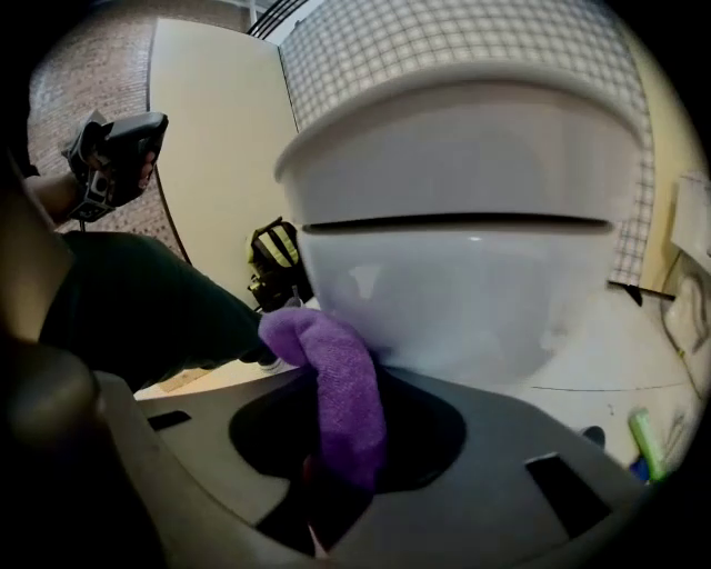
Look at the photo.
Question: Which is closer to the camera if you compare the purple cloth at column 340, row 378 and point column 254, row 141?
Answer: Looks like the purple cloth at column 340, row 378.

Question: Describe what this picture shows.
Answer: A wide-angle view from a gripper shows a purple cloth held against a large glossy white fixture, with a person's leg, a hand holding a black device and a dark bag with yellow stripes on the left, and a wall with a grid pattern behind.

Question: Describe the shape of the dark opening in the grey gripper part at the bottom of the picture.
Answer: It is roughly oval, with rounded sides.

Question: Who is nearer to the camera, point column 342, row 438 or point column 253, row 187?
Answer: That would be point column 342, row 438.

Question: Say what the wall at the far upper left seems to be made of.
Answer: It seems to be made of brick.

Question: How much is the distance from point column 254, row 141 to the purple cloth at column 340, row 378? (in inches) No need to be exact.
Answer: Somewhere around 44 in.

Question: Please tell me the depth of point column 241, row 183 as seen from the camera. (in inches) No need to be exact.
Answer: It's 26 in away.

